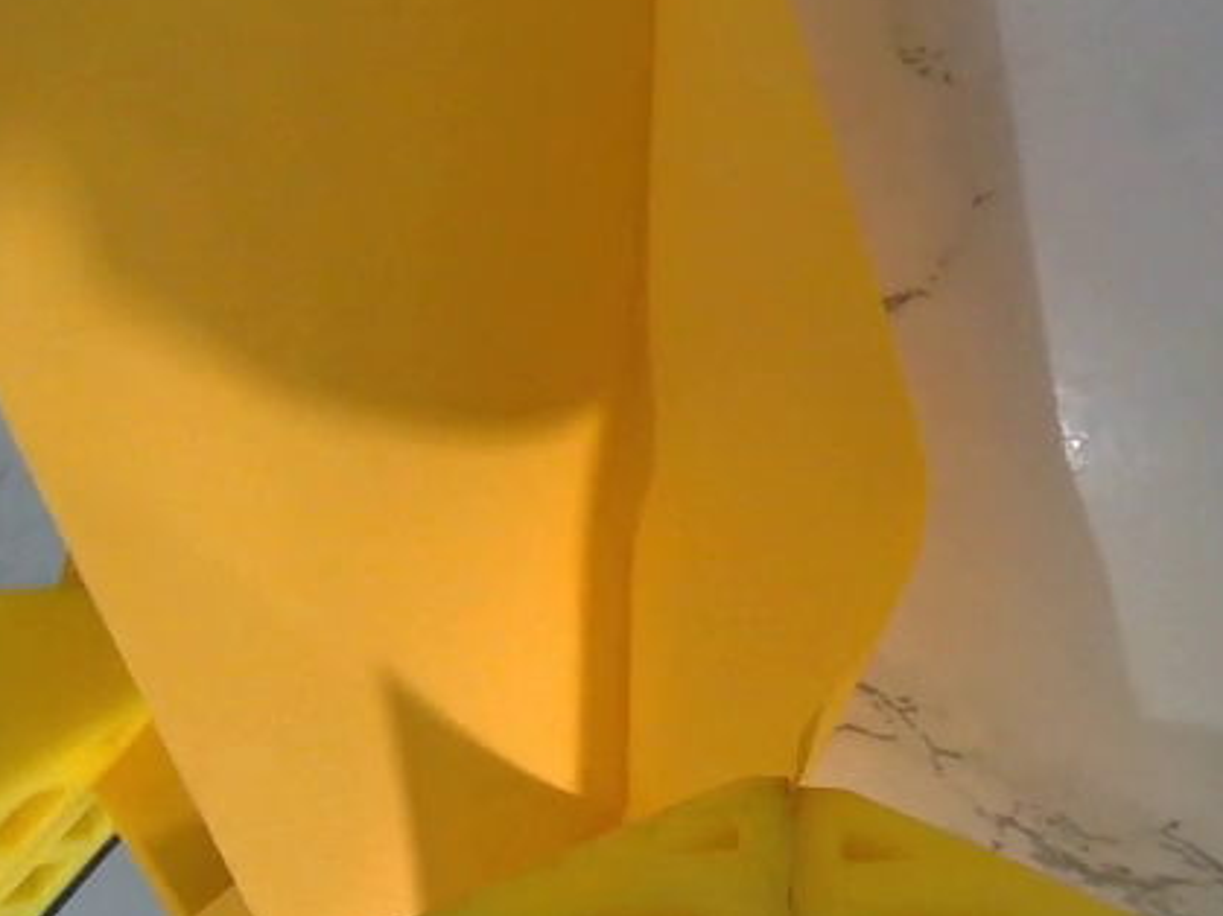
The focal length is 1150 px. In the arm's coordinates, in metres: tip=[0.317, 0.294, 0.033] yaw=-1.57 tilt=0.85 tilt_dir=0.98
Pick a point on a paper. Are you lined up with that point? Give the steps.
Paper: at (372, 243)
Spot straight below the gripper: (930, 793)
Error right in the image ≈ -0.037 m
Error up in the image ≈ 0.051 m
Image right, in the arm's axes = (cos(yaw), sin(yaw)) = (cos(-1.57), sin(-1.57)) = (0.001, -1.000)
Image up, in the arm's axes = (-sin(yaw), cos(yaw)) = (1.000, 0.001)
Move = error right × image right + error up × image up = -0.037 × (0.001, -1.000) + 0.051 × (1.000, 0.001) = (0.051, 0.037) m
New position = tip + move = (0.317, 0.294) + (0.051, 0.037) = (0.368, 0.331) m
Length of the move = √(0.051² + 0.037²) = 0.063 m
Lined up (within 0.02 m)? 0.063 ≥ 0.02, so no
